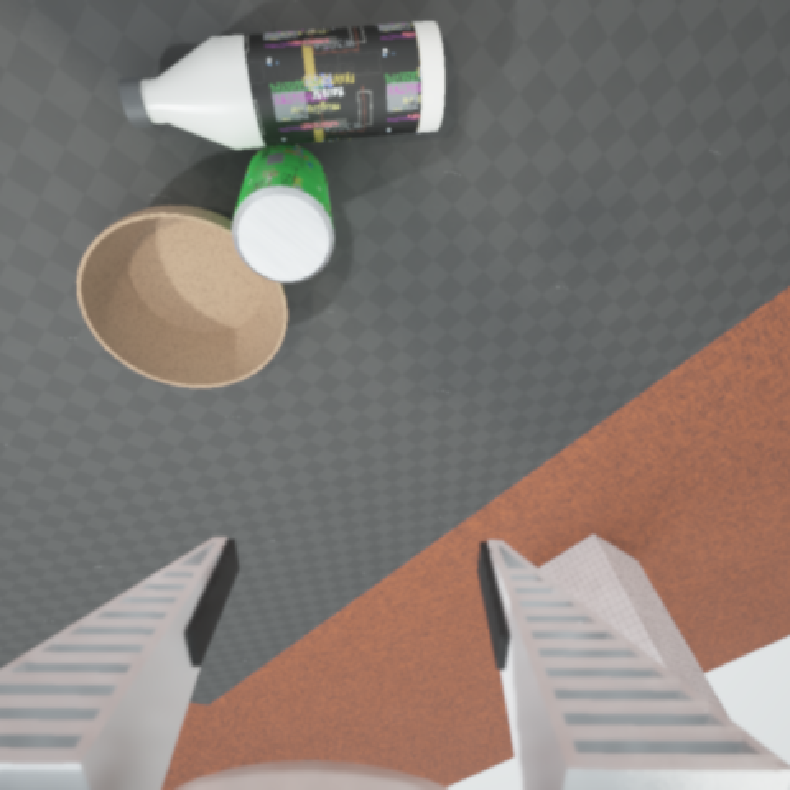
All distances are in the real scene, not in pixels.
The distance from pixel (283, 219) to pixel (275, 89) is 0.09 metres.
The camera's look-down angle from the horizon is 50°.
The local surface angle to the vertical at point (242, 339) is 26°.
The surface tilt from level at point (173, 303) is 0°.
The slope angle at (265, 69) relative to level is 29°.
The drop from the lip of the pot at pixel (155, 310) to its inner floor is 0.06 metres.
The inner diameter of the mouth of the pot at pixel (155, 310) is 0.15 metres.
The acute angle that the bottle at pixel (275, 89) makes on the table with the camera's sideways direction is 3°.
